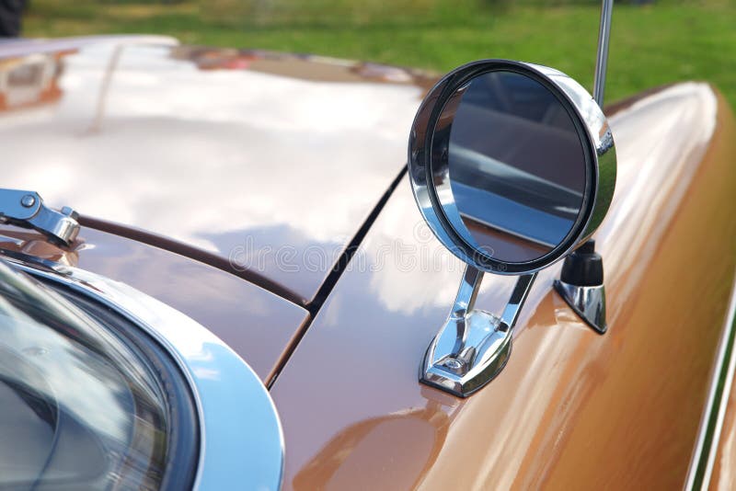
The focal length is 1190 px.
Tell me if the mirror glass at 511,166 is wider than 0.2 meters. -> no
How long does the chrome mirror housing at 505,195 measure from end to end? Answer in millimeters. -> 187
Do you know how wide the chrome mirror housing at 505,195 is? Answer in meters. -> 0.109
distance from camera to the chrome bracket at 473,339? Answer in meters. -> 0.641
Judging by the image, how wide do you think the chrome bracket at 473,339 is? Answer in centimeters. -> 3.9
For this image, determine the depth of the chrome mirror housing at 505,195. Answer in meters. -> 0.698
